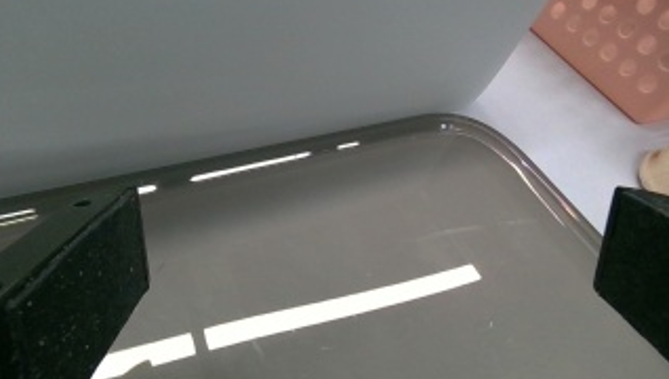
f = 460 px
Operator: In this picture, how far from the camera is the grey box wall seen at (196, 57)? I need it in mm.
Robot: ~125 mm
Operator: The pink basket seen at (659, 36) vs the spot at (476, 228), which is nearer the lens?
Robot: the spot at (476, 228)
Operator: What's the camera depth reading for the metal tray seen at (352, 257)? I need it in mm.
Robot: ~155 mm
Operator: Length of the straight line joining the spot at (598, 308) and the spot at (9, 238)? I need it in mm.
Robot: ~198 mm
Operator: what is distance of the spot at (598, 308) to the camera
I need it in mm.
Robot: ~171 mm
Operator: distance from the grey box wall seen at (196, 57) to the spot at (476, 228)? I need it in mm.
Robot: ~121 mm
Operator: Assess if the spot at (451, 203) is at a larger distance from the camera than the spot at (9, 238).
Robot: yes
